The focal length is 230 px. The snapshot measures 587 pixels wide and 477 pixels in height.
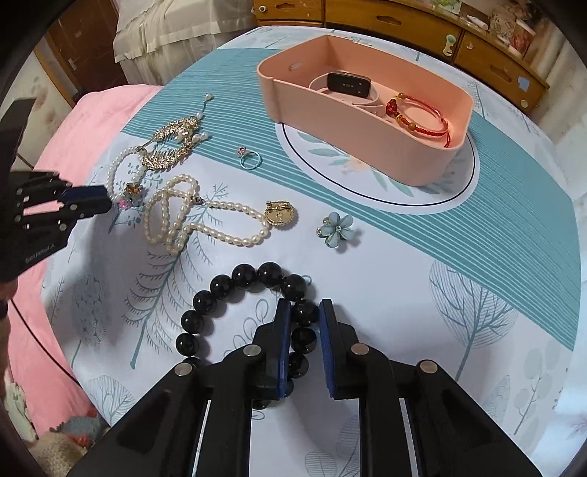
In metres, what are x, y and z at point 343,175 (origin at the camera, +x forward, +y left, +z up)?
(0.157, -0.030, 0.056)

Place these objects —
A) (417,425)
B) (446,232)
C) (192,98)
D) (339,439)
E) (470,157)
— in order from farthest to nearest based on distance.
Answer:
1. (192,98)
2. (470,157)
3. (446,232)
4. (339,439)
5. (417,425)

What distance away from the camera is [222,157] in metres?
0.170

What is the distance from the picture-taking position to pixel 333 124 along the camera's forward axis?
14.4cm

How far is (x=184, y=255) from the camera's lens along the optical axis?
14.6 centimetres

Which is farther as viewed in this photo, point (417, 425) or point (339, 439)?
point (339, 439)

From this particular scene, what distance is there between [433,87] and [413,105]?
0.033 meters

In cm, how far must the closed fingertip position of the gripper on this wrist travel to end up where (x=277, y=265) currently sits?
3.3

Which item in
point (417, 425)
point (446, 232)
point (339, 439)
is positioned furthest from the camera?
point (446, 232)

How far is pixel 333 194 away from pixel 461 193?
0.366ft

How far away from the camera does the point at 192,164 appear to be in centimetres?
17.0

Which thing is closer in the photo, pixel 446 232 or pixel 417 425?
pixel 417 425

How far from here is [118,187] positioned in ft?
0.571

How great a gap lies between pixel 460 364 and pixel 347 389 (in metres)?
0.108

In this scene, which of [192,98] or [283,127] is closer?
[283,127]

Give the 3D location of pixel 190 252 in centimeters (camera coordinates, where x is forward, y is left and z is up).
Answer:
(14.6, 8.0, -0.1)

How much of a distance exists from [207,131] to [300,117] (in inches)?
3.82

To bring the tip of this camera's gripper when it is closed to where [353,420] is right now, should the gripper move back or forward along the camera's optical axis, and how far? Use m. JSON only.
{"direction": "back", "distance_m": 0.022}

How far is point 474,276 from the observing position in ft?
0.424

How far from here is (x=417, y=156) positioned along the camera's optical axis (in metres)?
0.121

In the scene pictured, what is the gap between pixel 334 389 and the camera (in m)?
0.067

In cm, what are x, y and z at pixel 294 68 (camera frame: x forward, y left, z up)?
(17.3, 0.9, 18.8)

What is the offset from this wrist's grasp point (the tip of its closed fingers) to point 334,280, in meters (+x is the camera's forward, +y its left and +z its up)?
(0.006, -0.018, 0.019)

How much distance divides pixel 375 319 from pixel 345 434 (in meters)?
0.079

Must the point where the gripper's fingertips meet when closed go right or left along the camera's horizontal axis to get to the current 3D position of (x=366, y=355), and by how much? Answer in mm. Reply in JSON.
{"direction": "right", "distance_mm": 22}

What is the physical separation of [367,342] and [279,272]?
2.68 inches

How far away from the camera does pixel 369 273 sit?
5.32 inches
